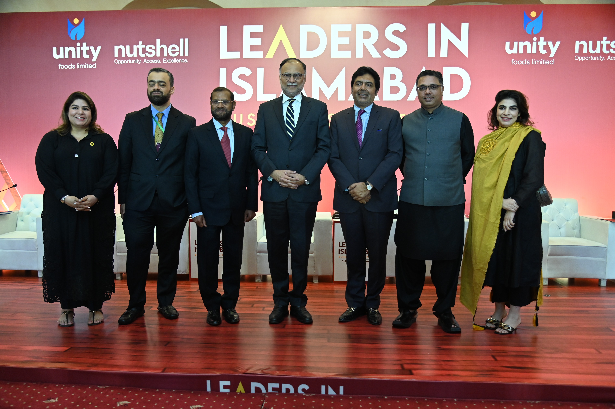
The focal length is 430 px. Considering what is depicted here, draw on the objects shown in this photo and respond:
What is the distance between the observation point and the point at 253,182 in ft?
10.2

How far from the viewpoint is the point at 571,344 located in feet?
9.20

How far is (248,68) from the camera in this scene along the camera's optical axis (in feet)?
17.3

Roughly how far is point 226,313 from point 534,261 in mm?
2178

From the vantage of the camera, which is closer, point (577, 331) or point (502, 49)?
point (577, 331)

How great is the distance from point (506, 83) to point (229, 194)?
12.9 ft

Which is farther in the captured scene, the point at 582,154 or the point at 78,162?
the point at 582,154

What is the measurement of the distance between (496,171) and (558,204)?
269 centimetres

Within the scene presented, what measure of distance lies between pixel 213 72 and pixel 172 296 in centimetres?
309

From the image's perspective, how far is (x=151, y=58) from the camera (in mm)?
5344

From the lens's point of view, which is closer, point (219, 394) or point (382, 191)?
point (219, 394)

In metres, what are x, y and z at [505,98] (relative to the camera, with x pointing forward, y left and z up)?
(2.90, -1.35, 0.72)

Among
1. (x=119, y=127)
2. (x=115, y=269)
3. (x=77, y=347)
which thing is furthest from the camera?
(x=119, y=127)

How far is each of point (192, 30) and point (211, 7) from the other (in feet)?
3.13

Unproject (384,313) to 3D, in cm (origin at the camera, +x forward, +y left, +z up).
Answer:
(342, -61, -87)

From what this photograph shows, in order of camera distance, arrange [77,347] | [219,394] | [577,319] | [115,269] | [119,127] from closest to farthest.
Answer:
[219,394]
[77,347]
[577,319]
[115,269]
[119,127]

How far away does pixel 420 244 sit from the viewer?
2916mm

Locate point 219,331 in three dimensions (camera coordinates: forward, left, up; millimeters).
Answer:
(2949, 606, -876)

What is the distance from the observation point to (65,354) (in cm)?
255

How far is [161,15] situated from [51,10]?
200cm

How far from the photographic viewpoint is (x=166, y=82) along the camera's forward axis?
10.1 ft

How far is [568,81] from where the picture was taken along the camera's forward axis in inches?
202

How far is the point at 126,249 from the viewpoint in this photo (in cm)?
455
